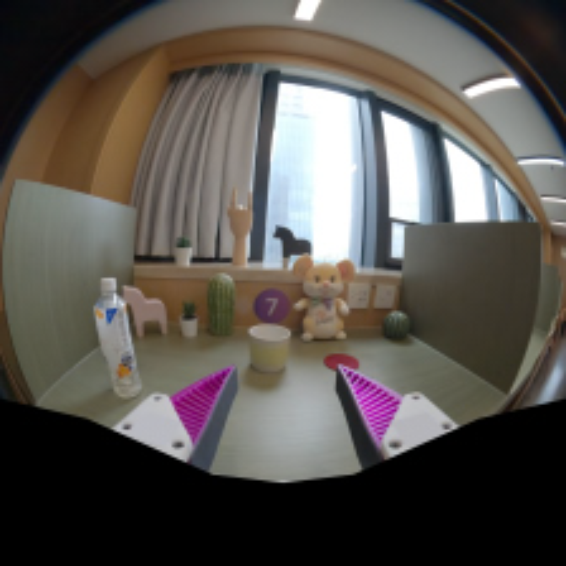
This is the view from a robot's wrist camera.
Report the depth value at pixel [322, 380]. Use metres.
Approx. 0.440 metres
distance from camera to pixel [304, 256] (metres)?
Approx. 0.657 metres
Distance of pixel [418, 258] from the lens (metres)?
Approx. 0.666 metres
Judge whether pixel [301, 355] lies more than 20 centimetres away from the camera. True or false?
True
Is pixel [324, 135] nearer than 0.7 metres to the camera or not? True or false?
False
